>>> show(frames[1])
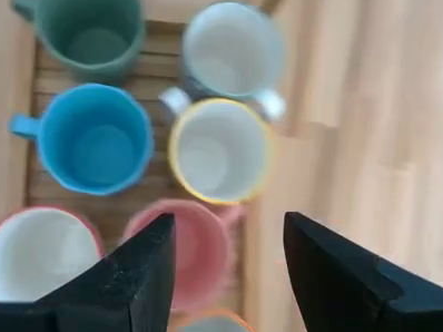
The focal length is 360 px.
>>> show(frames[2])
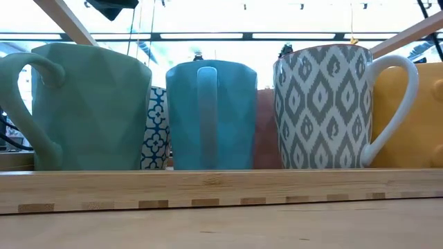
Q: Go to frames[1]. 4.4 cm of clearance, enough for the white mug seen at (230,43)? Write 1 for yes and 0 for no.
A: 0
